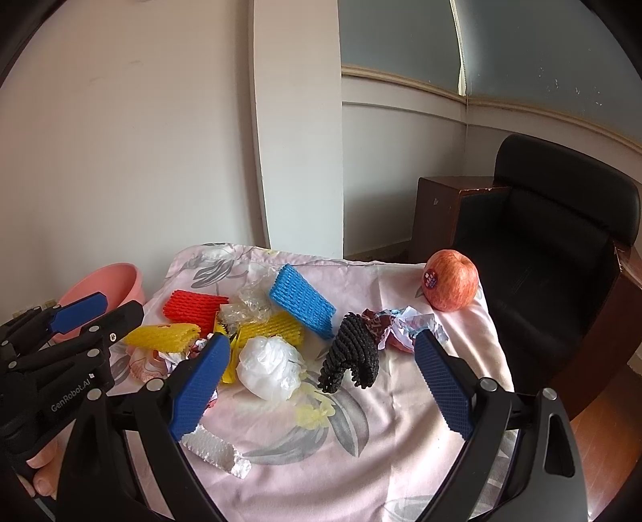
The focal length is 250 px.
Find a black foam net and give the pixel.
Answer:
[353, 355]

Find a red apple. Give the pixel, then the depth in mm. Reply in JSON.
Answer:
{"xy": [452, 281], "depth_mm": 278}

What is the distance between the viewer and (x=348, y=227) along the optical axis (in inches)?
48.44

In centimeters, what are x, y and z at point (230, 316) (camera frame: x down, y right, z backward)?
(5.9, -10.5, -26.4)

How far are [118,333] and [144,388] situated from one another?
7.5 centimetres

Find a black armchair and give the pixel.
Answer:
(562,249)

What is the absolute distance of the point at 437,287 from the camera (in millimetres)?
291

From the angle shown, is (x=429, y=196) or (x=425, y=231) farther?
(x=425, y=231)

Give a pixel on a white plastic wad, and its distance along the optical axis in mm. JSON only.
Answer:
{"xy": [269, 368], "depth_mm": 191}

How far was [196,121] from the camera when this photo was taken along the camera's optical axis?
0.609 m

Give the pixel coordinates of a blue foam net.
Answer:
(301, 299)

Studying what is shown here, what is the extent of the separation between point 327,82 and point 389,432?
2.754 ft

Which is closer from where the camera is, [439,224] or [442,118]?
[439,224]

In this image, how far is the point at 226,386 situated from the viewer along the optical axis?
0.220 meters

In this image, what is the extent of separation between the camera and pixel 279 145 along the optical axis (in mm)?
666

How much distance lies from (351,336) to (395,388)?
0.073m

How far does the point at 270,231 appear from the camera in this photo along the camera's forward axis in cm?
78.4

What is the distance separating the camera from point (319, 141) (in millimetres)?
708

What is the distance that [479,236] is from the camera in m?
0.819

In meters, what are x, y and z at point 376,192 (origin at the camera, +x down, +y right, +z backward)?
(-0.363, 0.277, -1.199)

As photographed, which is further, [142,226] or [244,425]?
[142,226]

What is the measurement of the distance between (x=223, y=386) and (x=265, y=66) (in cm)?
75.6
